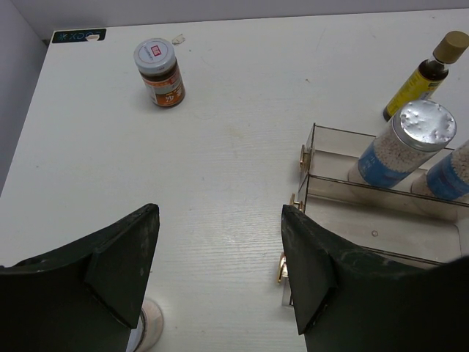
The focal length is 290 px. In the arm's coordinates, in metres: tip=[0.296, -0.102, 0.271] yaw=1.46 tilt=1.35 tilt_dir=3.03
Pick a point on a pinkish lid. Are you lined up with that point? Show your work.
Pinkish lid: pixel (152, 328)
Going straight down, the gripper lands at: (227, 278)
Offset right in the picture ≈ -0.084 m
Offset up in the picture ≈ -0.060 m
Picture right, in the arm's axes = (cos(yaw), sin(yaw)) = (cos(1.46), sin(1.46)) = (0.111, 0.994)
Picture up, in the arm's axes = (-sin(yaw), cos(yaw)) = (-0.994, 0.111)
Move = offset right * picture right + offset up * picture up = -0.084 * (0.111, 0.994) + (-0.060) * (-0.994, 0.111) = (0.050, -0.090) m
New position = tip + move = (0.296, -0.102) + (0.050, -0.090) = (0.346, -0.192) m
Length of the move = sqrt(0.050^2 + (-0.090)^2) = 0.103 m
Lined up (within 0.02 m)? 0.103 >= 0.02, so no
